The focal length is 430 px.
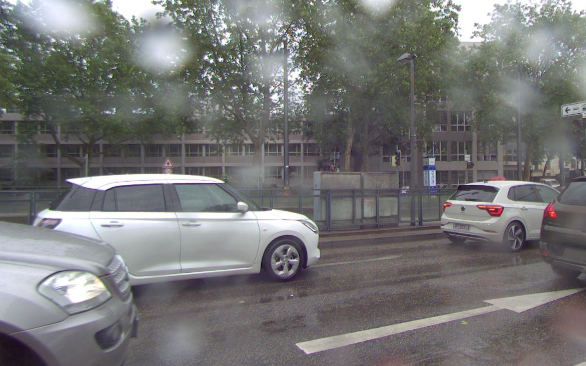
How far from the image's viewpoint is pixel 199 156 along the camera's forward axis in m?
61.6

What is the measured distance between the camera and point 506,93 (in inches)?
1693

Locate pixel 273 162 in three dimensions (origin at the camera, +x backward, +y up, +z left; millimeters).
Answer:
(-61289, 2847, 2602)

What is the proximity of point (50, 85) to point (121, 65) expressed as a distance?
783 cm

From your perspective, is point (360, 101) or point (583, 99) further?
point (360, 101)

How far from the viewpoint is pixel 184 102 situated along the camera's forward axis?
1486 inches

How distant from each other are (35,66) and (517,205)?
46717 millimetres

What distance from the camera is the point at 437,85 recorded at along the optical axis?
4193 centimetres

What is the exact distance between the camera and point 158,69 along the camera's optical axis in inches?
1498

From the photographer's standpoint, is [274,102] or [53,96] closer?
[274,102]

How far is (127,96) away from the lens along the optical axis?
1902 inches

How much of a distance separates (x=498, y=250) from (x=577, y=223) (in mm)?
3234

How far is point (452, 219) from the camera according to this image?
352 inches

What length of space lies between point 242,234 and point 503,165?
60.9 m

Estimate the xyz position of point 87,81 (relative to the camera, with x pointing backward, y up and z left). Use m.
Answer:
(-45.92, 10.00, 20.83)

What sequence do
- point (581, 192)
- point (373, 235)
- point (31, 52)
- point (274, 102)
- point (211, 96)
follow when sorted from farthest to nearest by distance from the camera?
1. point (31, 52)
2. point (274, 102)
3. point (211, 96)
4. point (373, 235)
5. point (581, 192)

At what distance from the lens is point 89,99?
166 feet

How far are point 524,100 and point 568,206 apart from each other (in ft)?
155

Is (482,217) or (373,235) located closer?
(482,217)

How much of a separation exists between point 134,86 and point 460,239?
163 ft

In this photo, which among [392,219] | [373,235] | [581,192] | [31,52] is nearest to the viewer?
[581,192]

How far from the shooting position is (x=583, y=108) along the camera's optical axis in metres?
14.9

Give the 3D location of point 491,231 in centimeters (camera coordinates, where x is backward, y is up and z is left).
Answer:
(-828, -93, -396)
